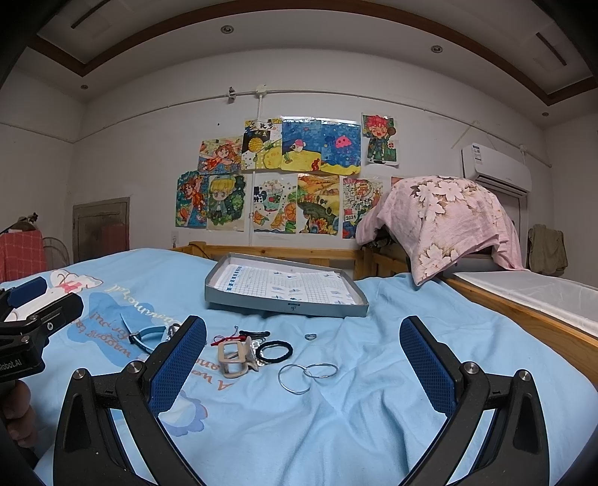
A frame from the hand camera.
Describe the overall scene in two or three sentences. A bed in a room has a shallow tray and several small items lying on it, including pliers and some loops. Colourful drawings are stuck on the white wall behind it, and an air conditioner hangs on the right near something draped in a floral cloth. Dark gripper fingers with blue pads are visible in the foreground.
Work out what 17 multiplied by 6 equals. 17 multiplied by 6 equals 102.
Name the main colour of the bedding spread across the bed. Light blue
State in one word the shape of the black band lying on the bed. Oval
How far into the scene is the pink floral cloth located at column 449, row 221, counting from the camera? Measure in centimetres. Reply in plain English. Around 56.2 cm.
